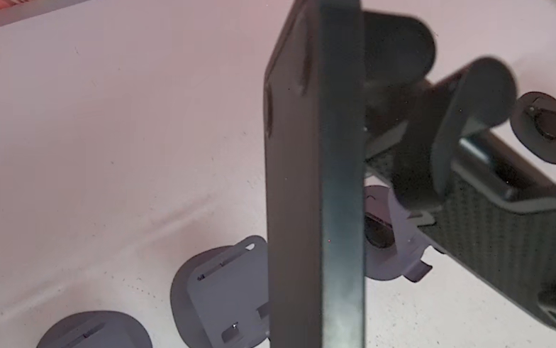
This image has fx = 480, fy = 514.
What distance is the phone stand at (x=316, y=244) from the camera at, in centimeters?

7.5 centimeters

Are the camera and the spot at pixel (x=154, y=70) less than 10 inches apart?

No

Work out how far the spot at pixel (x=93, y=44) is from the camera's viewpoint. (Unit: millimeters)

481 millimeters

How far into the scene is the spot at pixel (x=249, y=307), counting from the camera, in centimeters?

32.4 centimeters

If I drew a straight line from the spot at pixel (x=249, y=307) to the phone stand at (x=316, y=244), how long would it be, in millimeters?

262 millimeters

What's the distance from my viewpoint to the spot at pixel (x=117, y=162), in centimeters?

42.4 centimeters

